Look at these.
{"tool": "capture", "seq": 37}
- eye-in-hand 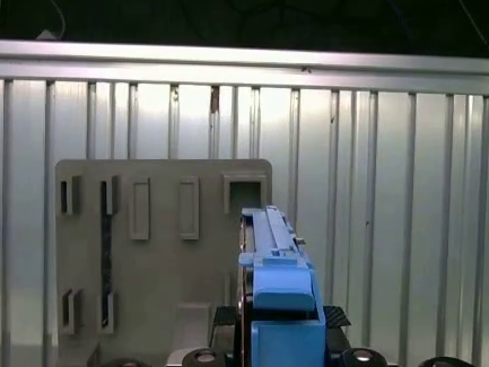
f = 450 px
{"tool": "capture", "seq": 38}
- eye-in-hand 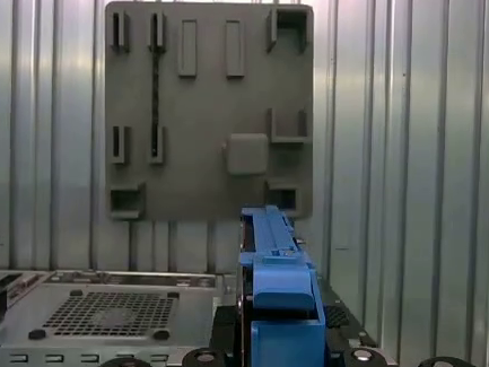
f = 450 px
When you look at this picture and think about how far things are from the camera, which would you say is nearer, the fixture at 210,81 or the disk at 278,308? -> the disk
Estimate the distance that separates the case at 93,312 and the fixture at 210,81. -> 9.2 in
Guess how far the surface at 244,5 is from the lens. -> 17.2 in
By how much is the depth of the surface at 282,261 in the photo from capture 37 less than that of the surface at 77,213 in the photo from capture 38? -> 12.3 in
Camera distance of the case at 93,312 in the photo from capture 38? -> 13.7 in
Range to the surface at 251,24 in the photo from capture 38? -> 17.2 in
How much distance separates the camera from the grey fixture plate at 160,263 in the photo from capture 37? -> 17.3 in
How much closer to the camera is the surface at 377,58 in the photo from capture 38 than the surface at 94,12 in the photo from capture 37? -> 30.2 in
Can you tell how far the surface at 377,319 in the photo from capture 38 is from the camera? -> 19.0 in
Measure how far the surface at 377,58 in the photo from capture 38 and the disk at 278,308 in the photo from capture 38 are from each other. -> 15.4 in
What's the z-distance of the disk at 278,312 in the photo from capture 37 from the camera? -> 5.1 in
